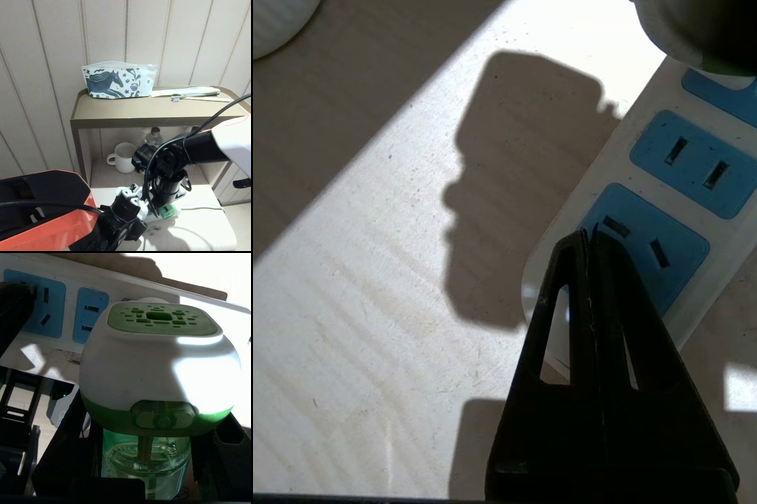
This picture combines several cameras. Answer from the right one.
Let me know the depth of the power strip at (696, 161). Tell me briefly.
It's roughly 0.121 m from the lens.

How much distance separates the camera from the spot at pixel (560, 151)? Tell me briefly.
Approximately 0.178 m.

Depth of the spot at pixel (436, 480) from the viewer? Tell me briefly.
Close to 0.174 m.

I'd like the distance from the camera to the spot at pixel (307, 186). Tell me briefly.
About 0.211 m.

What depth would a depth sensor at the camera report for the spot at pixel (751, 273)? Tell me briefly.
0.145 m, roughly.

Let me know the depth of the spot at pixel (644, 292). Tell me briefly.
About 0.100 m from the camera.

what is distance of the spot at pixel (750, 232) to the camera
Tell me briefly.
0.116 m from the camera.

